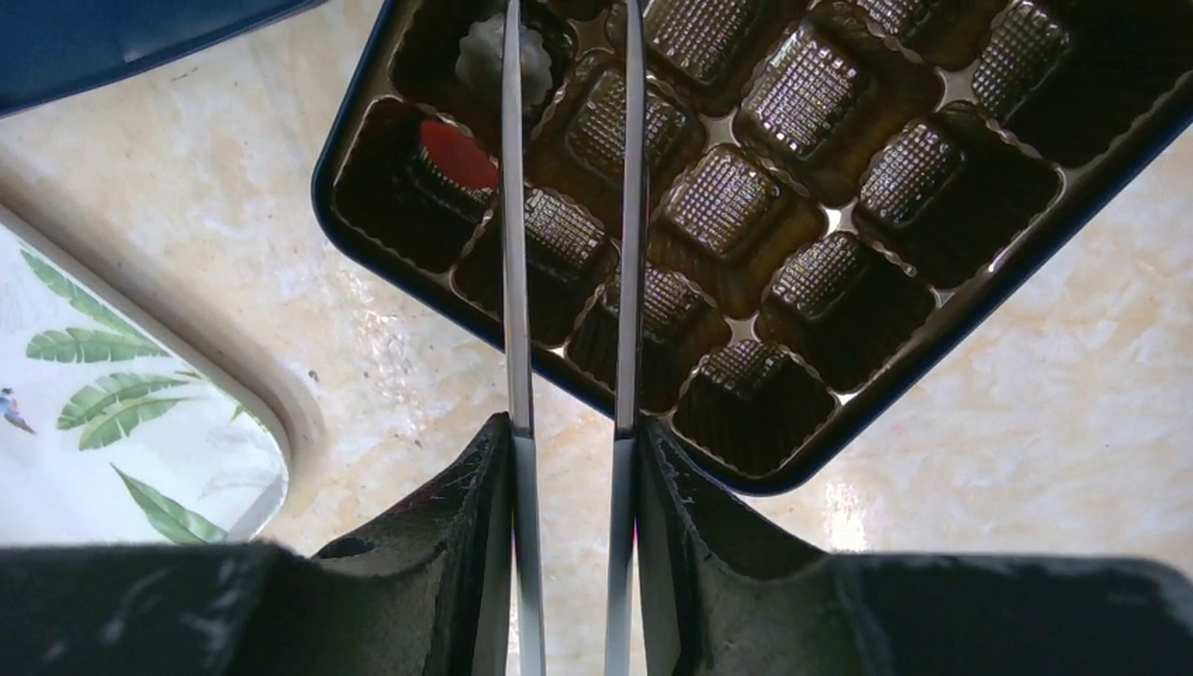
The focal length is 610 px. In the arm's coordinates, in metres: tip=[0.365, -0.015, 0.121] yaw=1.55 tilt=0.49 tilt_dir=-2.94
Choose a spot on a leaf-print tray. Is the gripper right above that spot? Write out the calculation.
Leaf-print tray: pixel (142, 444)
Going straight down, the gripper lands at: (605, 331)
Offset right in the picture ≈ -0.232 m
Offset up in the picture ≈ -0.088 m
Picture right, in the arm's axes = (cos(yaw), sin(yaw)) = (cos(1.55), sin(1.55)) = (0.021, 1.000)
Picture up, in the arm's axes = (-sin(yaw), cos(yaw)) = (-1.000, 0.021)
Move = offset right × picture right + offset up × picture up = -0.232 × (0.021, 1.000) + (-0.088) × (-1.000, 0.021) = (0.083, -0.234) m
Goal = tip + move = (0.365, -0.015) + (0.083, -0.234) = (0.448, -0.249) m
Length of the move = √(0.083² + (-0.234)²) = 0.248 m
Lined up (within 0.02 m)? 0.248 ≥ 0.02, so no
